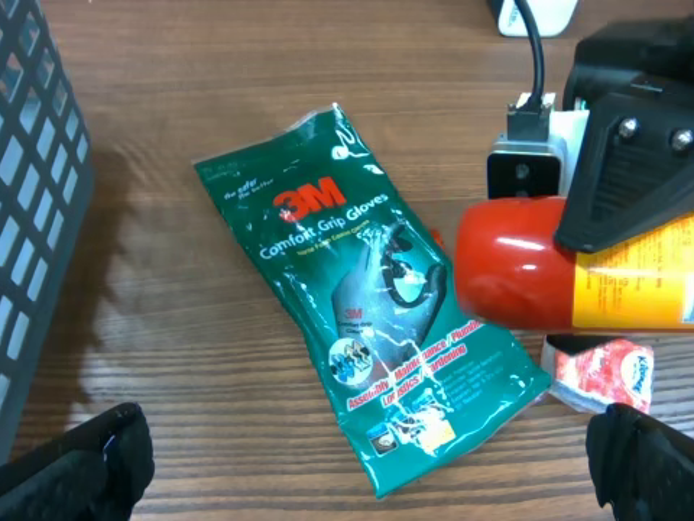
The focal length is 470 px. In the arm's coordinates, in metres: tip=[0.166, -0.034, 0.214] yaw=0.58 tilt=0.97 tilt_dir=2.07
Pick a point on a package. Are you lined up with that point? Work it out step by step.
Package: at (428, 375)
Spot straight below the gripper: (331, 493)
Error right in the image: about 0.060 m
Error up in the image: about 0.070 m
Image right, in the arm's axes = (cos(yaw), sin(yaw)) = (cos(0.58), sin(0.58)) = (0.836, 0.548)
Image up, in the arm's axes = (-sin(yaw), cos(yaw)) = (-0.548, 0.836)
Move = error right * image right + error up * image up = 0.060 * (0.836, 0.548) + 0.070 * (-0.548, 0.836) = (0.012, 0.091) m
New position = tip + move = (0.166, -0.034) + (0.012, 0.091) = (0.178, 0.057) m
Distance to move = sqrt(0.012^2 + 0.091^2) = 0.092 m
Lined up (within 0.02 m)? 0.092 >= 0.02, so no
